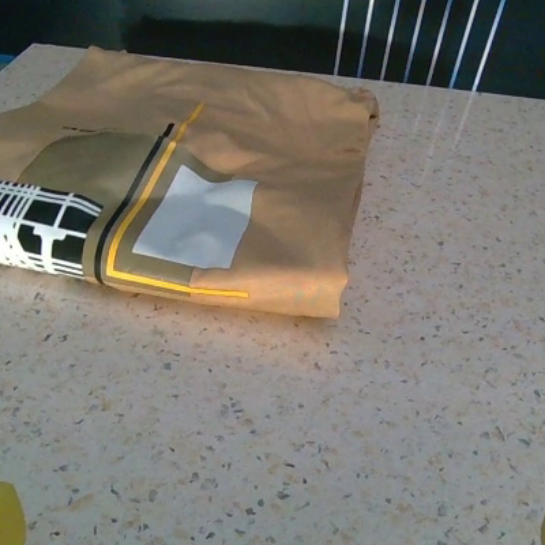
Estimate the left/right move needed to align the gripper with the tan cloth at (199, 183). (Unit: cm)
4.0 to the left
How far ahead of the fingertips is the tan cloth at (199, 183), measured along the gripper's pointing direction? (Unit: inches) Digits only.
7.3
